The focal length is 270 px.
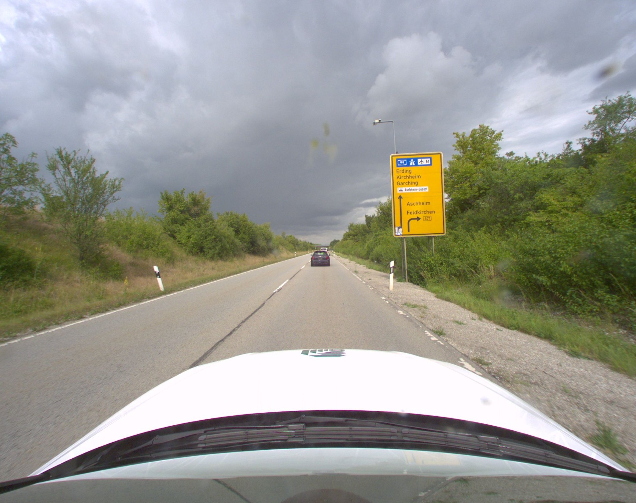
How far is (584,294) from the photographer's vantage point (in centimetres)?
571

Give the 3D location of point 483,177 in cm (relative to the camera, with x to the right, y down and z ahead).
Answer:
(768, -336, 1227)

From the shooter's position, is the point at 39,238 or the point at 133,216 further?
the point at 133,216

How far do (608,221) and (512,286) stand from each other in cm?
273

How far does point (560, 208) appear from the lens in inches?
359

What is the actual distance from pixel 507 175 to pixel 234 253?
26180mm

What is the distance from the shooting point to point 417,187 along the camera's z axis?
12245mm

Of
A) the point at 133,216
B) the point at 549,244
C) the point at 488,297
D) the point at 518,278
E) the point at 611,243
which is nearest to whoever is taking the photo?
the point at 611,243

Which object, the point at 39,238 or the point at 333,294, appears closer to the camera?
the point at 333,294

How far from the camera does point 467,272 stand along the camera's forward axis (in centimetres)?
1053

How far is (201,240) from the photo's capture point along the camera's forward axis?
2347 centimetres

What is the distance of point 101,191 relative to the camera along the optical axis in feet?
38.3

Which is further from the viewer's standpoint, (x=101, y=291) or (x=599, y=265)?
(x=101, y=291)

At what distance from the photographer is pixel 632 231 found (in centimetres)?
578

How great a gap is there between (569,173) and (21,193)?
71.5ft

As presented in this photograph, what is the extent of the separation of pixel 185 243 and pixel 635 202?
24466 millimetres

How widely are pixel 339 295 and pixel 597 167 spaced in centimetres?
1038

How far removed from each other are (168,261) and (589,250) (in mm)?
20005

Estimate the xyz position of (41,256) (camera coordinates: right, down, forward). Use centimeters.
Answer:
(-1106, 18, 1071)

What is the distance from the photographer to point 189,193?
26245 mm

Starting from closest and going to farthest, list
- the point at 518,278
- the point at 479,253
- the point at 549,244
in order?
the point at 549,244, the point at 518,278, the point at 479,253

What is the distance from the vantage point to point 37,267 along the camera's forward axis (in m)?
9.41

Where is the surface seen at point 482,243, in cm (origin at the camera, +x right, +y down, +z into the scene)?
(661, -30, 1069)
